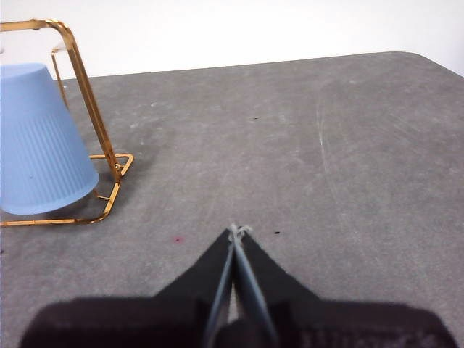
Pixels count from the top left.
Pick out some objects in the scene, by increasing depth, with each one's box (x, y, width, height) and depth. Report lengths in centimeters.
- light blue cup: [0, 63, 99, 152], 26.1 cm
- gold metal rack: [0, 19, 134, 208], 37.8 cm

